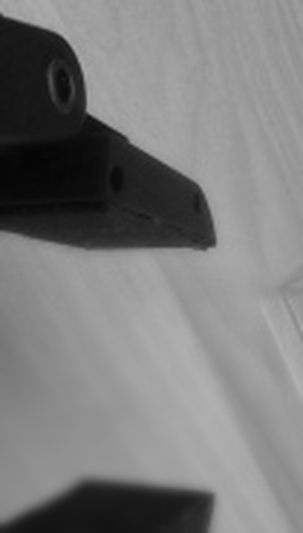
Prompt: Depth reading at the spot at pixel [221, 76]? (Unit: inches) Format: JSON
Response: {"result_in": 6.8}

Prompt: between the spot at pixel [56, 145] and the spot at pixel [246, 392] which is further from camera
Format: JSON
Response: {"result": "spot at pixel [246, 392]"}

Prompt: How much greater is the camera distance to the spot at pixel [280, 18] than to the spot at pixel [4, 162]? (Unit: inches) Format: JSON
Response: {"result_in": 4.0}

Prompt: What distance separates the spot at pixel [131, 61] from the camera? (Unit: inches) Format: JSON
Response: {"result_in": 6.2}

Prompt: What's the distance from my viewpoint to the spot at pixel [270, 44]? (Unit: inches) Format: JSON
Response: {"result_in": 7.1}

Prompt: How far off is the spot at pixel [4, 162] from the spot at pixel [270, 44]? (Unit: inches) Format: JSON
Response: {"result_in": 4.8}

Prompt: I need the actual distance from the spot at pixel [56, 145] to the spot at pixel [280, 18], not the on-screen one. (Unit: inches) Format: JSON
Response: {"result_in": 5.0}

